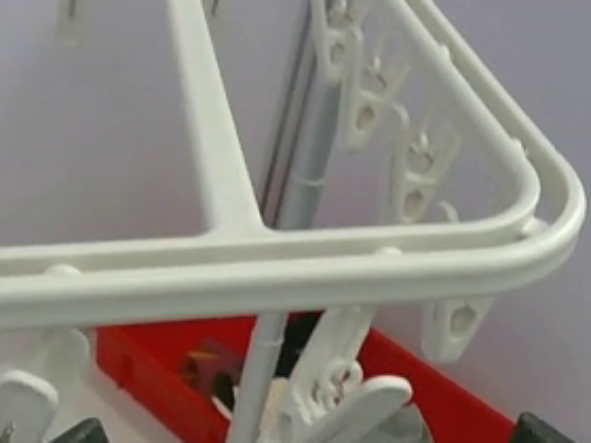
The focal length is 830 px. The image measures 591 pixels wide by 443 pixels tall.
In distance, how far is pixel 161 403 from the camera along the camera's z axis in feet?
2.851

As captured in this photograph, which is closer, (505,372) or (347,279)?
(347,279)

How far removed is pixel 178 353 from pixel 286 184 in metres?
0.281

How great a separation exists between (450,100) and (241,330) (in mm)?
821

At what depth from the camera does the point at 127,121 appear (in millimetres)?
903

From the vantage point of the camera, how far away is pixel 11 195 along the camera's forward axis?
0.826 metres

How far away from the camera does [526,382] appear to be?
95.4 centimetres

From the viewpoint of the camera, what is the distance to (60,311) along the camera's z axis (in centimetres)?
19.3

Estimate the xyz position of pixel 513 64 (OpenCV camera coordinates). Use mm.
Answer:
(233, -165, 905)

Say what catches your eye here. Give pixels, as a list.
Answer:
- dangling clip [334,401]

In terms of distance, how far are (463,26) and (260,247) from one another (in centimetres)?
78.7

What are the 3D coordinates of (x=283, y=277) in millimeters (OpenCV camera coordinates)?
(-3, 14, 203)

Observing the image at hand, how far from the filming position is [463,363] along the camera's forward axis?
100.3 centimetres

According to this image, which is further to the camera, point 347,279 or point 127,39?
point 127,39

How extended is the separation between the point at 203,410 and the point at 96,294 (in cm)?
64.6

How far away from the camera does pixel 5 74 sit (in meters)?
0.768

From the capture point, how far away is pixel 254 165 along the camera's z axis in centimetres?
109.8
